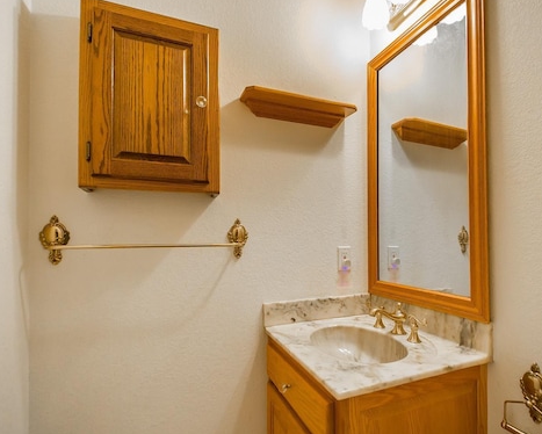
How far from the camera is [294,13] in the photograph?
1290 millimetres

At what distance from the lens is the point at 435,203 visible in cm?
109

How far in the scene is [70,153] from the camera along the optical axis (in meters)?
0.99

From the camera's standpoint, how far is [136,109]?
3.02 feet

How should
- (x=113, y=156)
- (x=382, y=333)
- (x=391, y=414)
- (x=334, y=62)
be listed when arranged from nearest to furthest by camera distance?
(x=391, y=414), (x=113, y=156), (x=382, y=333), (x=334, y=62)

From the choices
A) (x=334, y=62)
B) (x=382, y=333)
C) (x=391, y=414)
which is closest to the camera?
(x=391, y=414)

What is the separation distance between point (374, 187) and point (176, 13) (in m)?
1.07

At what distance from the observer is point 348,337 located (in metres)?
1.16

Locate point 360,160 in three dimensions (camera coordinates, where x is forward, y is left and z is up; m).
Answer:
(1.37, -0.43, 0.27)

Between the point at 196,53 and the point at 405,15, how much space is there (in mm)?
875

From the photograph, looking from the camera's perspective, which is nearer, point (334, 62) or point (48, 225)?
point (48, 225)

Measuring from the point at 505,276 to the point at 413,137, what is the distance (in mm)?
629

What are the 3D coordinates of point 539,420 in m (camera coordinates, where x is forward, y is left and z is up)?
(0.73, -0.72, -0.54)

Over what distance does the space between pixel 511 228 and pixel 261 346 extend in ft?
3.17

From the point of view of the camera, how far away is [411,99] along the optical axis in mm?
1180

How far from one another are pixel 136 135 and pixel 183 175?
182mm

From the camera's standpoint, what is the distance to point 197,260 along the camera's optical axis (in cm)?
112

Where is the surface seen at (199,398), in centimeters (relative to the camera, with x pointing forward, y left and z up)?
(110, 27, -70)

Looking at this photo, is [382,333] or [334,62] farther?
[334,62]

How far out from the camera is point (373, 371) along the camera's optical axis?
2.53ft

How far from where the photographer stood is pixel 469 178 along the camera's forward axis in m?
0.92

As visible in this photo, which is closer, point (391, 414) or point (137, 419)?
point (391, 414)

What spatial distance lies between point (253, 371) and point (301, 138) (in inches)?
39.7
